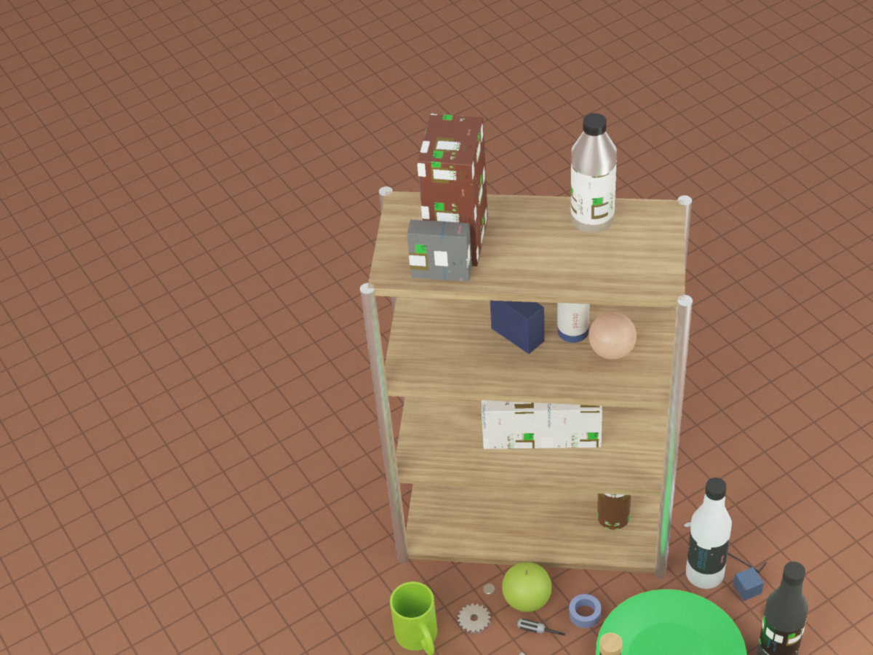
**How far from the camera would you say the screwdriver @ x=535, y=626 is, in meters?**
2.34 meters

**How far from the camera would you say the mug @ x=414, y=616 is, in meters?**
2.38 meters

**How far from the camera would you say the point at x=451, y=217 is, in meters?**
1.95 meters

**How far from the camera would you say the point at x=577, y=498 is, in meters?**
2.50 meters

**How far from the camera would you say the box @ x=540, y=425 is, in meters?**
2.27 meters

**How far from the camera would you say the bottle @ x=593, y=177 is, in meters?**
1.96 meters

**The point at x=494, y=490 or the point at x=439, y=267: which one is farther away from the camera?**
The point at x=494, y=490

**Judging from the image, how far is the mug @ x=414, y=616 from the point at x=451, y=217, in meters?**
0.74 meters

